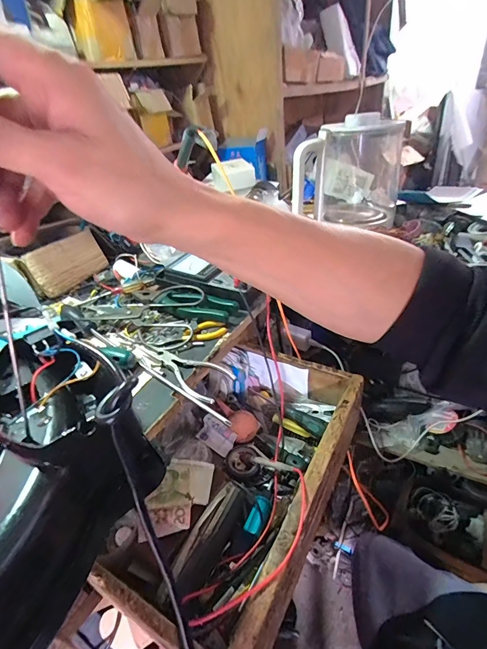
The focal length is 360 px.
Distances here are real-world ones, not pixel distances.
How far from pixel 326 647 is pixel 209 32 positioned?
61.32 inches

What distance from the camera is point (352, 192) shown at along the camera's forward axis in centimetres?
76.3

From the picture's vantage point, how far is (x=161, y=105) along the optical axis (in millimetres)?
854

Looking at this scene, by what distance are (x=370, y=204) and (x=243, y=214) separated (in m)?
0.602

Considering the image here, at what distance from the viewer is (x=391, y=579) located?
547 millimetres

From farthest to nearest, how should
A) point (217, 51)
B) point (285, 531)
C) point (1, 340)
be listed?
point (217, 51)
point (1, 340)
point (285, 531)

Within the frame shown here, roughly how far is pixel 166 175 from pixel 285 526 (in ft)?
1.193

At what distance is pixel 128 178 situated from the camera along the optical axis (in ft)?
0.606

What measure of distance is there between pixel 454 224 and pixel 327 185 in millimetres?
275

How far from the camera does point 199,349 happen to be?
515 millimetres

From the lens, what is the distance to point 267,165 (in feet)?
3.529

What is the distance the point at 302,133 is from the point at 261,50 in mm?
739

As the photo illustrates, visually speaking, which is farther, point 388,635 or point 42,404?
point 388,635

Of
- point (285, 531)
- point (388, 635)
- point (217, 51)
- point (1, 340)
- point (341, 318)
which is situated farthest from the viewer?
point (217, 51)

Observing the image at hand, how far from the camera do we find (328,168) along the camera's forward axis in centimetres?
73.0

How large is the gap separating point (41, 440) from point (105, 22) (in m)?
0.823

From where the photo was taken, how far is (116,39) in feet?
2.435

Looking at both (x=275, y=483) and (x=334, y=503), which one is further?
(x=334, y=503)

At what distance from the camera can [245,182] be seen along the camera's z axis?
0.840 m

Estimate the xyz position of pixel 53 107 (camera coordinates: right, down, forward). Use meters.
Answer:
(-0.093, -0.106, 0.174)

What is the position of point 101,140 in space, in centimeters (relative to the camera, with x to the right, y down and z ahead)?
(-7.1, -9.2, 17.7)

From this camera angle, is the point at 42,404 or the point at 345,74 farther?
the point at 345,74

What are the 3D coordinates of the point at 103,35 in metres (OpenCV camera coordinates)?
(-0.282, -0.584, 0.717)
